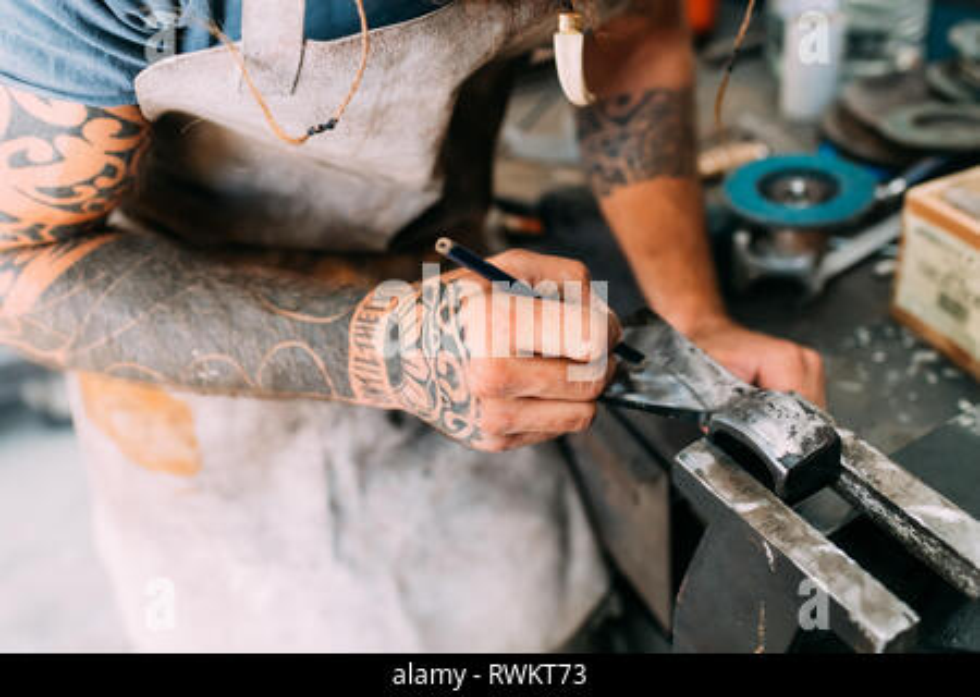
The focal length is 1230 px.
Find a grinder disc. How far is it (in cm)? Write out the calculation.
Pixel: (800, 192)
Edges: (726, 190), (874, 192)
Size in the image = sqrt((874 - 726)^2 + (192 - 190)^2) = 148 px
Physical size ≈ 11.5 cm
Distance from the camera = focal length * physical size / size in the image = 1230 * 11.5 / 148 = 95.6 cm
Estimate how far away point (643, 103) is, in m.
0.969
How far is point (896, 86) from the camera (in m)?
1.125
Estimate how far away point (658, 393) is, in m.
0.746
